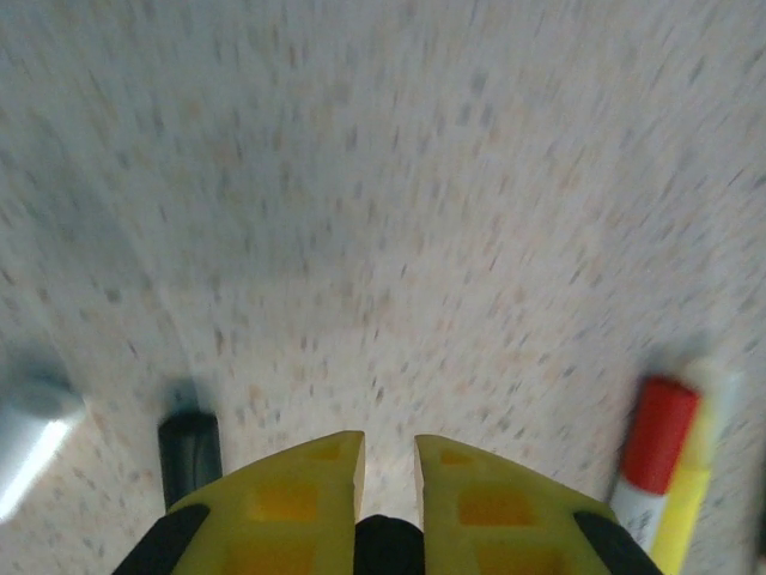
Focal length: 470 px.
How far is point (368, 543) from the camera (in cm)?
7.7
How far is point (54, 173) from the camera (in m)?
0.11
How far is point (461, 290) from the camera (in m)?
0.14
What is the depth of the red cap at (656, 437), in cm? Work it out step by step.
True size ≈ 3.8 cm
Edge pixels: (639, 487), (676, 381)
Size in pixels = sqrt((676 - 639)^2 + (487 - 381)^2) = 112 px
Depth = focal length * true size / size in pixels = 470 * 3.8 / 112 = 15.9 cm
